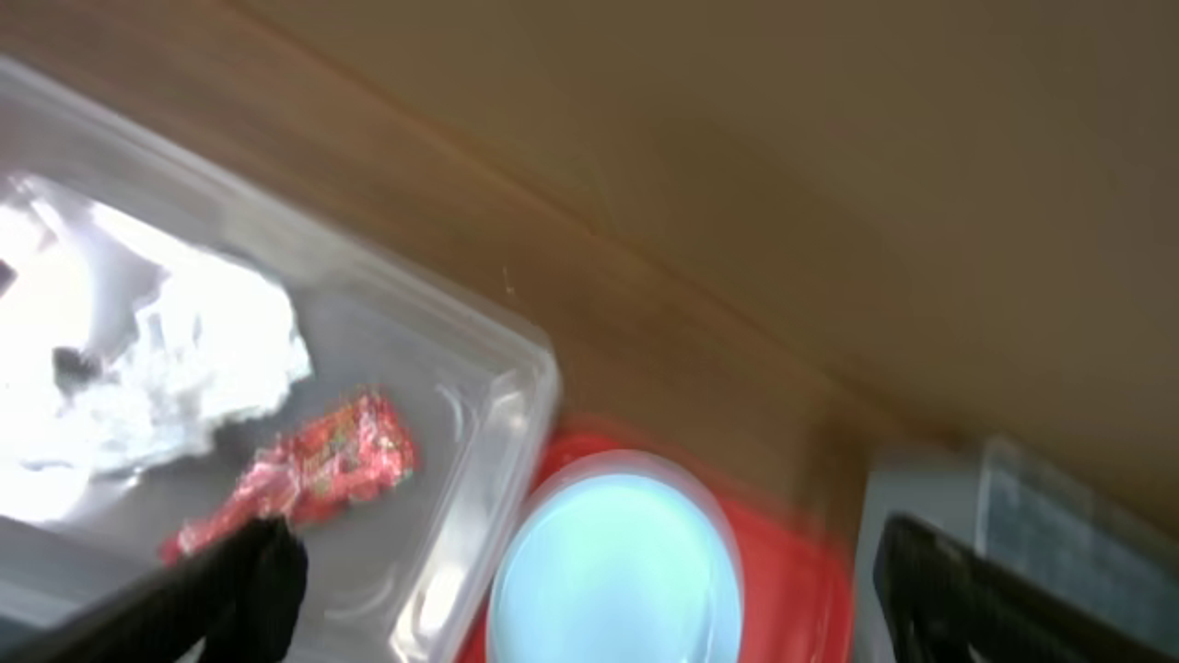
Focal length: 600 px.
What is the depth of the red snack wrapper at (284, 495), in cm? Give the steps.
Physical size ~ 4.4 cm
Endpoints: (261, 452), (300, 523)
Size in the image = sqrt((300 - 261)**2 + (523 - 452)**2) = 81 px
Distance = focal length * physical size / size in the image = 600 * 4.4 / 81 = 32.6 cm
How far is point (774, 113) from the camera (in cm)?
33.6
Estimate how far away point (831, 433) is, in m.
0.523
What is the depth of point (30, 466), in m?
0.282
